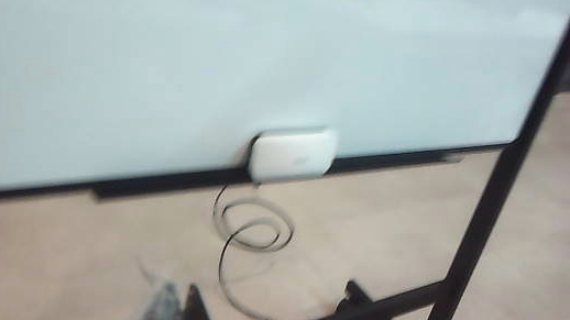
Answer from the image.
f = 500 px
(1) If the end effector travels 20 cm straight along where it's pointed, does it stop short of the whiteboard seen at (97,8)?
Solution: Yes
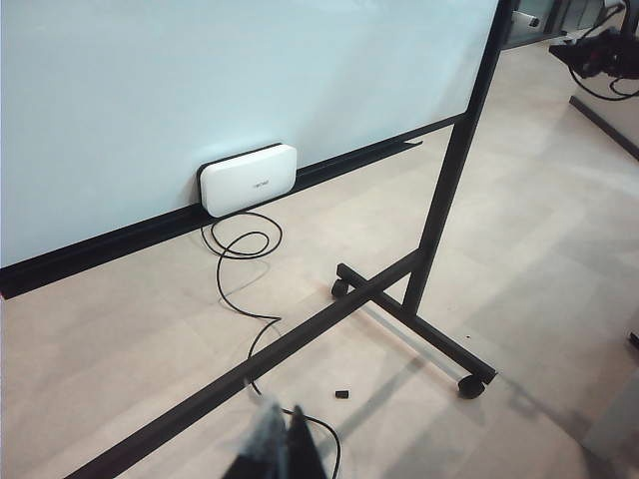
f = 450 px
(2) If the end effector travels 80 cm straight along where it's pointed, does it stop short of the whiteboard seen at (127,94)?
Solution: No
